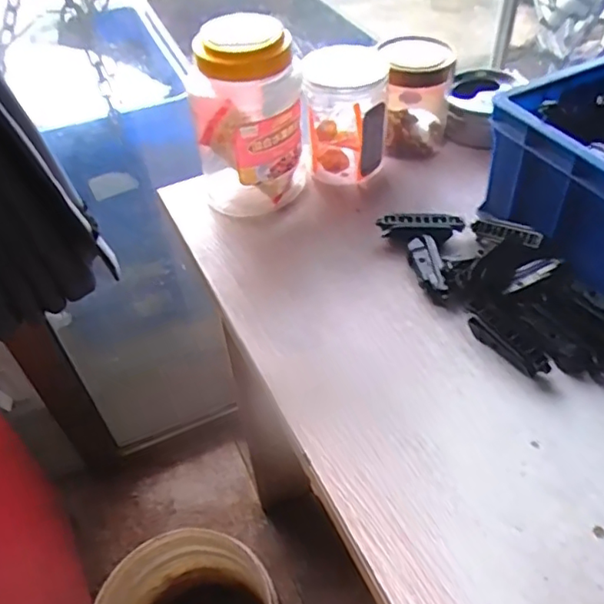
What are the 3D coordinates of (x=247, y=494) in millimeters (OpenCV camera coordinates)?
(-114, 399, 1199)

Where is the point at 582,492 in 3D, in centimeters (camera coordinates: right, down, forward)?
(18.3, 12.4, 37.8)

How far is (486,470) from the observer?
1.298 feet

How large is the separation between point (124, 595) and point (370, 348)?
674mm

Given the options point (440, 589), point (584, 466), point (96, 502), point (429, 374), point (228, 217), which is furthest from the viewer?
point (96, 502)

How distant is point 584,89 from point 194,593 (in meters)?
0.961

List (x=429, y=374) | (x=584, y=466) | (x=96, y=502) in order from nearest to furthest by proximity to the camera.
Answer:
1. (x=584, y=466)
2. (x=429, y=374)
3. (x=96, y=502)

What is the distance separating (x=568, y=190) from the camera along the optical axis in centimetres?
45.0

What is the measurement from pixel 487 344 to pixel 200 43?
0.347m

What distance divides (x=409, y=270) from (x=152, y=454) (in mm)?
901

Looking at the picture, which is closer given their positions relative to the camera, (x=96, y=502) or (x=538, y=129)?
(x=538, y=129)

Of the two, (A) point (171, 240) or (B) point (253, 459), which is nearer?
(A) point (171, 240)

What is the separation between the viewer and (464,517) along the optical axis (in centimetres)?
37.7

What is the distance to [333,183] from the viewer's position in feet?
1.979

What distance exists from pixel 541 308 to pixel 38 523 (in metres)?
0.963

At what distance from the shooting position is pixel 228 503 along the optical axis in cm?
119.4

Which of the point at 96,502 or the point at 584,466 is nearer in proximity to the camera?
the point at 584,466

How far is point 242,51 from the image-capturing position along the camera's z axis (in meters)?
0.478

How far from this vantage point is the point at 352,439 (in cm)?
41.5

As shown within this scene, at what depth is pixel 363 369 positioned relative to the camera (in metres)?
0.462

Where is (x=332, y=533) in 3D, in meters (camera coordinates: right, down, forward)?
(0.057, 0.436, 1.092)

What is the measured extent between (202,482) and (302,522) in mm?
236

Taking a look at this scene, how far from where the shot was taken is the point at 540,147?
456 mm
